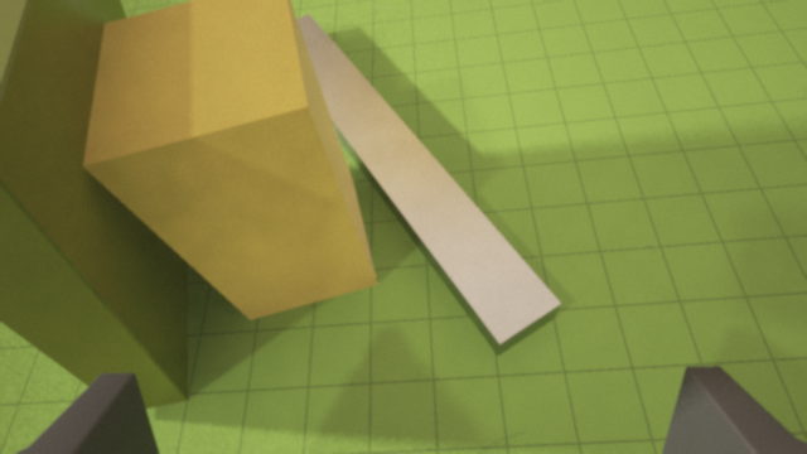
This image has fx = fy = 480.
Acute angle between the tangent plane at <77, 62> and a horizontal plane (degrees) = 75°
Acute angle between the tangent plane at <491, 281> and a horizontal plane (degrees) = 0°
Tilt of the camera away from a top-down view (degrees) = 32°
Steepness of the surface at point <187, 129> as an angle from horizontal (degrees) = 0°
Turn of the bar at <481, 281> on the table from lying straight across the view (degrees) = 59°
